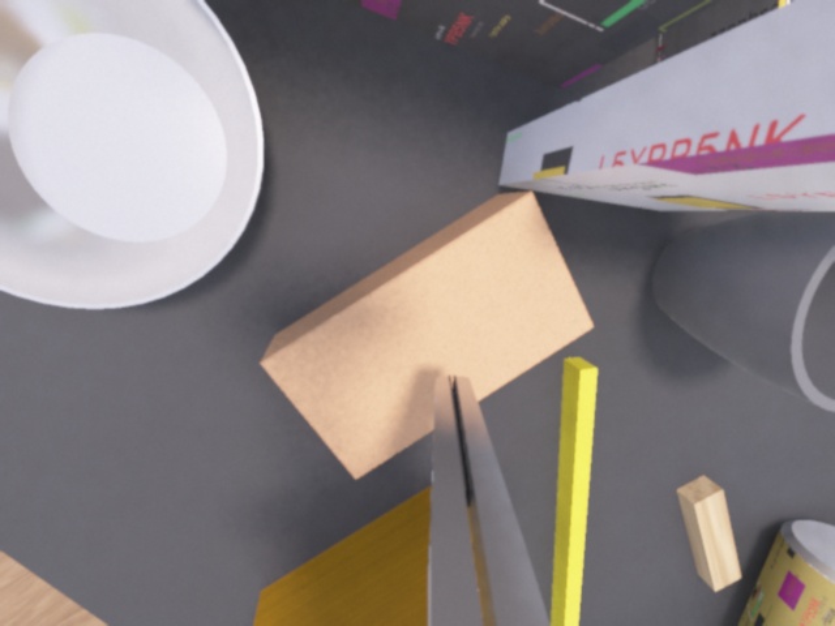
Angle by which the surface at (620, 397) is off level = 0°
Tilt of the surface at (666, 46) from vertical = 0°
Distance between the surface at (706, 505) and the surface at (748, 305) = 159mm
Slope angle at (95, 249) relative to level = 47°
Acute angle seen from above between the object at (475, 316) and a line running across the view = 31°
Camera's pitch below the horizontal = 72°
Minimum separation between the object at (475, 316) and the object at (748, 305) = 45mm
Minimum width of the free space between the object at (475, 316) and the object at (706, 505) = 154mm
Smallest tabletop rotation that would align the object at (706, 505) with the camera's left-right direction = 67°
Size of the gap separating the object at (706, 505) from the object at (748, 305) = 102mm
